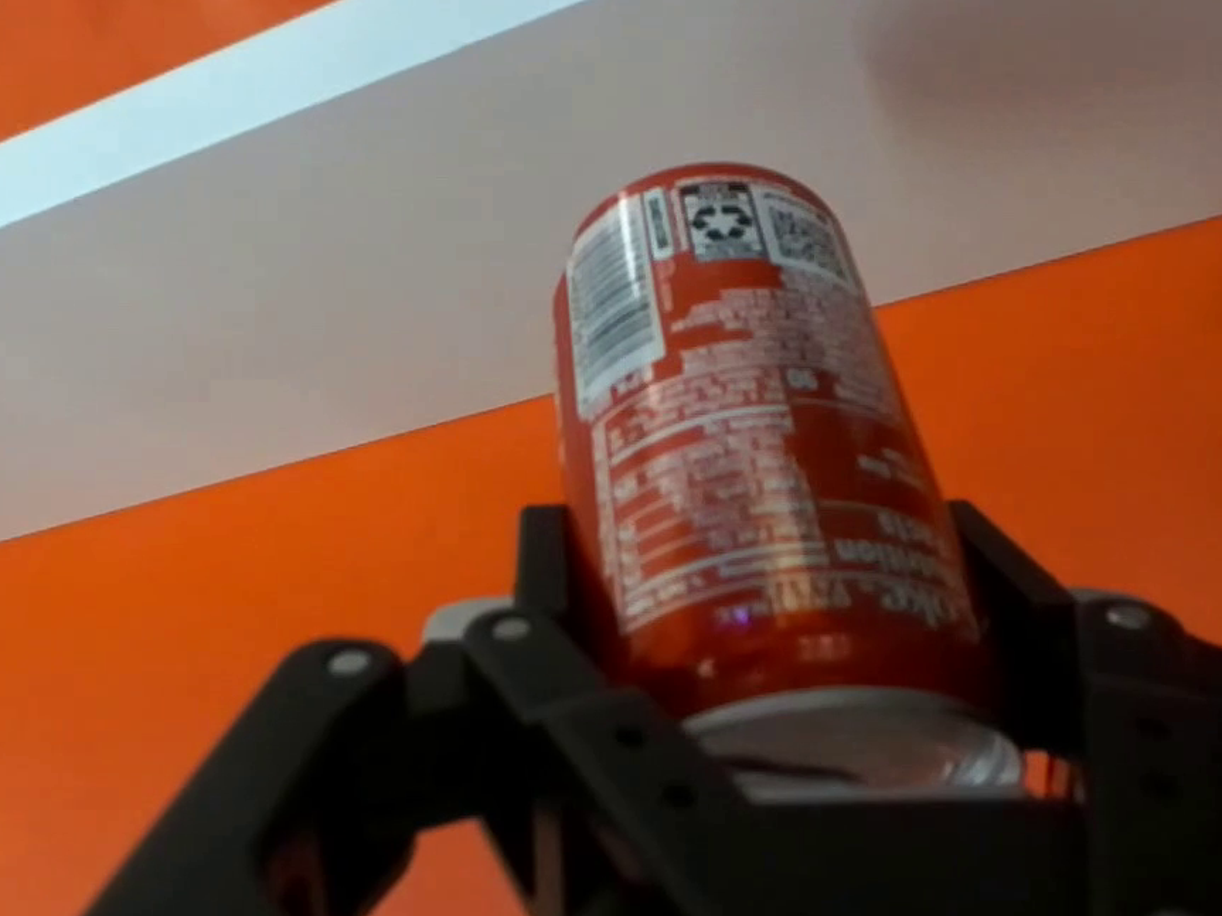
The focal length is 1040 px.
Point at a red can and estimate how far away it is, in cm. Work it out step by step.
Location: (732, 418)
Opposite edges: (584, 558), (925, 451)
Apparent size = √((925 − 584)² + (558 − 451)²) = 357 px
True size ≈ 5.2 cm
Distance from the camera = focal length × true size / apparent size = 1040 × 5.2 / 357 = 15.1 cm
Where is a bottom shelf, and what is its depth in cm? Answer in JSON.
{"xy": [208, 330], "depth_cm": 32.9}
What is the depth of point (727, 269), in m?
0.16
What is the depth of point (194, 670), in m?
0.45
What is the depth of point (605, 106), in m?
0.25
